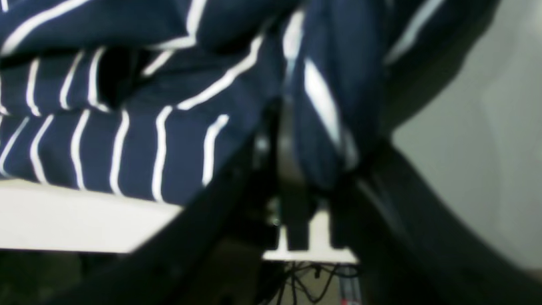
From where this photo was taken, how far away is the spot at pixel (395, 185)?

0.073 m

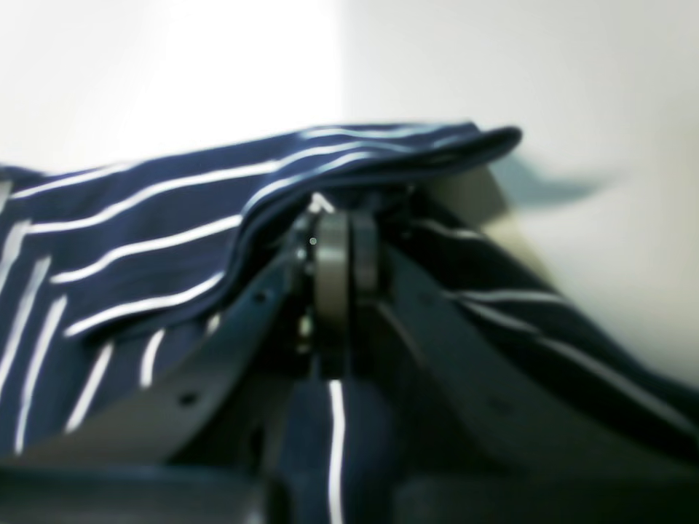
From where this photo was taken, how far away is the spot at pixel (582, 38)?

0.189 m

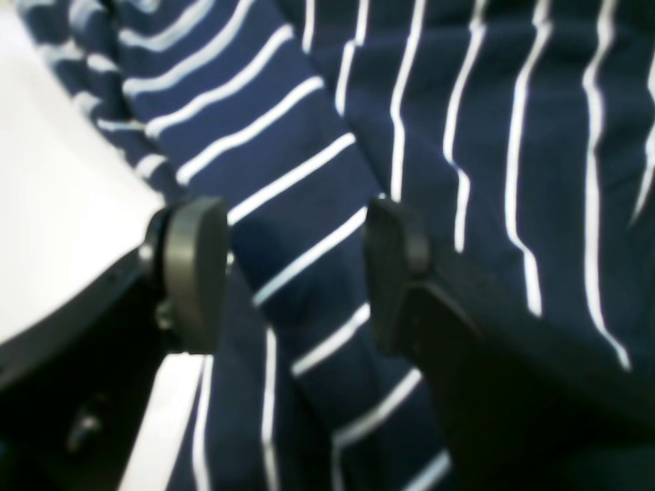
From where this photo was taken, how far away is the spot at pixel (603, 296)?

0.153 m

